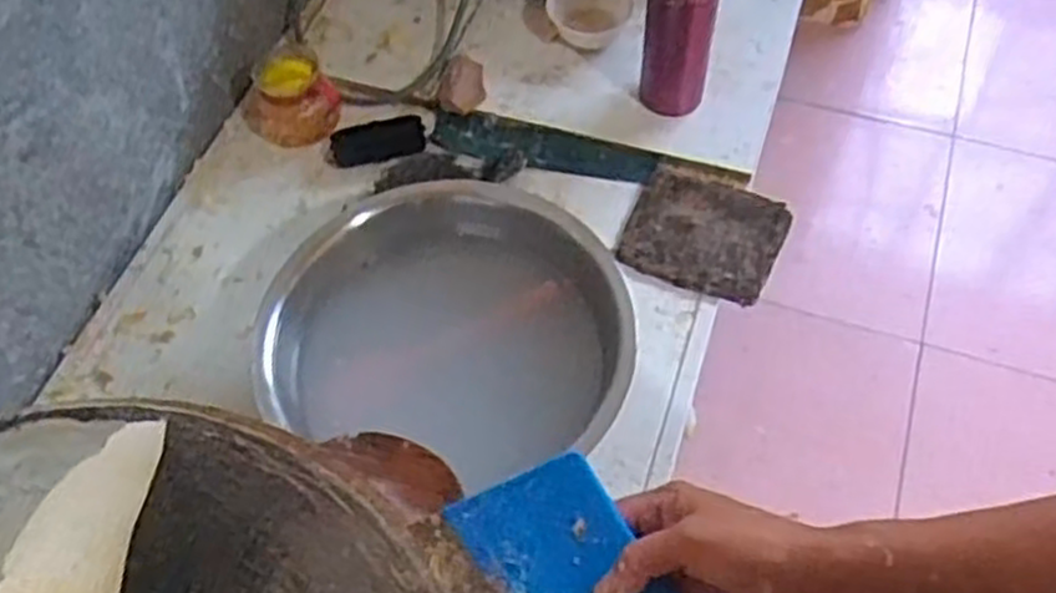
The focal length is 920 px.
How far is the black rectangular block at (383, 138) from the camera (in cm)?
112.3
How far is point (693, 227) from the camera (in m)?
1.01
